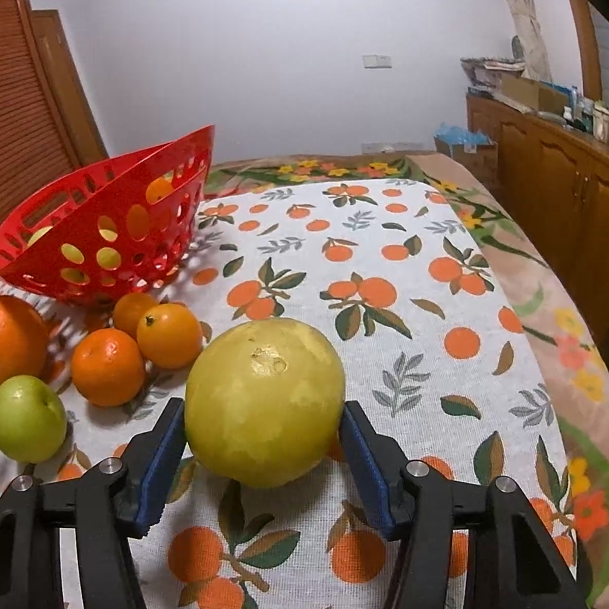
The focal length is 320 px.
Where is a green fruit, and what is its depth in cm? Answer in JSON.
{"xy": [267, 387], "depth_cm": 9.1}
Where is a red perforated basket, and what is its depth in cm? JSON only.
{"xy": [110, 242], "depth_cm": 17.4}
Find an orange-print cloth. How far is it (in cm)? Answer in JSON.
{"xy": [370, 261], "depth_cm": 21.1}
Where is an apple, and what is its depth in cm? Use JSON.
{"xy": [27, 415], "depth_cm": 12.7}
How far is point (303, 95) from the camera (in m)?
1.599
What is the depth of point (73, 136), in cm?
101.7
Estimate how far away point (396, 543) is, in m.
0.090
